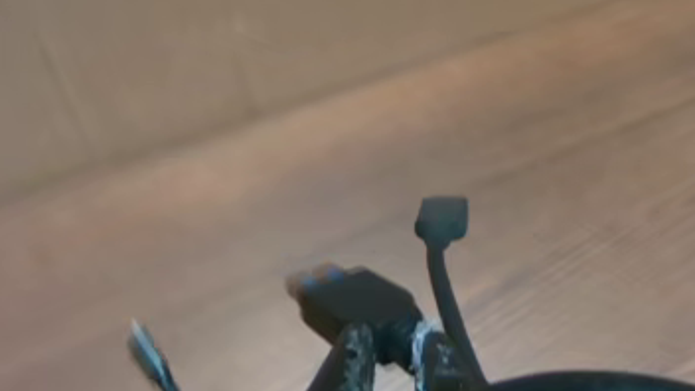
**Estimate the distance between the camera and the spot at pixel [277, 322].
A) 779 millimeters
B) 505 millimeters
C) 1854 millimeters
D) 1202 millimeters**
B

**Estimate the distance between the camera and the spot at pixel [534, 255].
A) 958 millimeters
B) 528 millimeters**
B

**Estimate the distance between the camera and the spot at pixel [664, 85].
A) 639 millimeters
B) 1212 millimeters**
A

**Estimate the distance between the camera and the spot at pixel [654, 338].
A) 798 millimeters
B) 478 millimeters**
B

**Estimate the distance between the camera and the spot at pixel [24, 249].
A) 557 millimeters
B) 351 millimeters**
A

